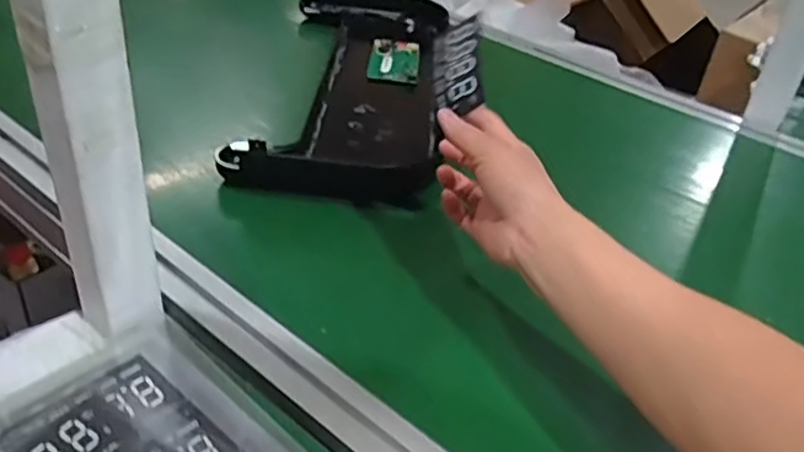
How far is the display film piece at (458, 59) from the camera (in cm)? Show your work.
Endpoints: (455, 23), (460, 116)
Real size: about 7.2 cm
Apparent size = sqrt((460 - 455)^2 + (116 - 23)^2) = 93 px
Focal length: about 700 px
Depth = focal length * real size / apparent size = 700 * 7.2 / 93 = 54.2 cm
